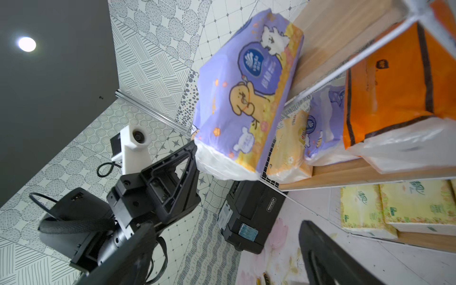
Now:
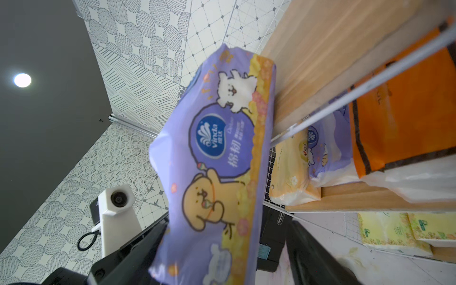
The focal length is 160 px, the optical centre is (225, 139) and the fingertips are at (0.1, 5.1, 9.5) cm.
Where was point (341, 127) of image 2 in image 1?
[336, 115]
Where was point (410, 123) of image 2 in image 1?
[386, 104]
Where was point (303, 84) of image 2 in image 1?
[320, 54]
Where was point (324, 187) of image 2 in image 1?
[316, 166]
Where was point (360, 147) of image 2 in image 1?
[349, 125]
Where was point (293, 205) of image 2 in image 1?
[286, 183]
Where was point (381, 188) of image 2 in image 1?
[360, 164]
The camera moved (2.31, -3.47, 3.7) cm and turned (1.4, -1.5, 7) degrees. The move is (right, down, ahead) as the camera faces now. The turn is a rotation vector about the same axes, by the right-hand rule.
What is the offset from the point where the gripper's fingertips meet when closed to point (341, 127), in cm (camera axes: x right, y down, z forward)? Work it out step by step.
Same point in image 1: (336, 115)
Lens distortion: small
Corrected for the turn = (336, 115) rotated by (-1.4, 1.5, -7) degrees = (338, 105)
Parallax in y = 105 − 127 = -22 px
Pixels from centre = 105 − 139 = -34 px
Depth = (focal length × move down − pixels from centre × move ahead) ÷ parallax = (160 × (-3.47) − (-34) × 3.7) ÷ (-22) = (-555.2 − (-125.8)) ÷ (-22) = -429.4 ÷ (-22) = 19.5 cm
Right of the camera = (x − centre x) × depth ÷ focal length = (341 − 225) × 19.5 ÷ 160 = 14.1 cm
Down from the camera = (y − centre y) × depth ÷ focal length = (127 − 139) × 19.5 ÷ 160 = -1.5 cm
Offset = (right, down, depth) − fingertips = (14.1, -1.5, 19.5) − (0.1, 5.1, 9.5) = (14.0, -6.6, 10.0) cm
Between the fingers? no
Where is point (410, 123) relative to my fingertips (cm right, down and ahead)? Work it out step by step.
Same point in image 1: (386, 104)
Lens distortion: small, but non-square pixels can throw off triangulation
Depth ≈ 11.0 cm
Right of the camera = (x − centre x) × depth ÷ focal length = (410 − 225) × 11.0 ÷ 160 = 12.7 cm
Down from the camera = (y − centre y) × depth ÷ focal length = (123 − 139) × 11.0 ÷ 160 = -1.1 cm
Offset = (right, down, depth) − fingertips = (12.7, -1.1, 11.0) − (0.1, 5.1, 9.5) = (12.6, -6.2, 1.5) cm
Between the fingers? no
